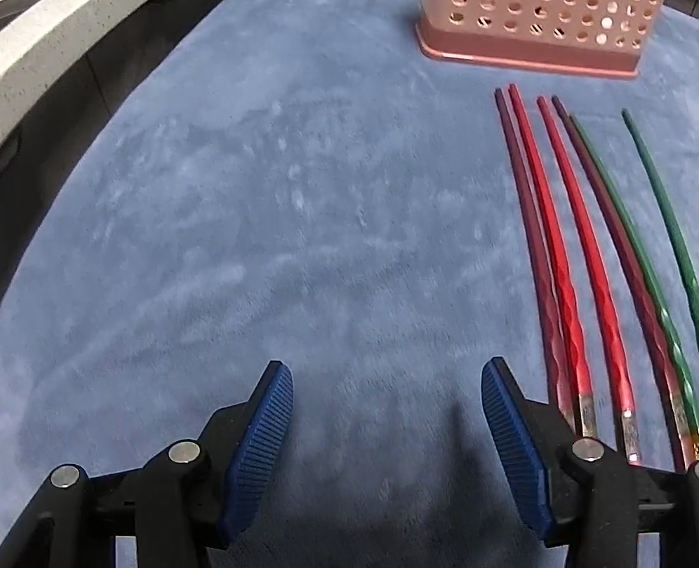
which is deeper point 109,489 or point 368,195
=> Point 368,195
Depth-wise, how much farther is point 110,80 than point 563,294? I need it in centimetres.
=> Roughly 16.0 cm
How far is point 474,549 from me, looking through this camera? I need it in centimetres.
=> Roughly 12.6 cm
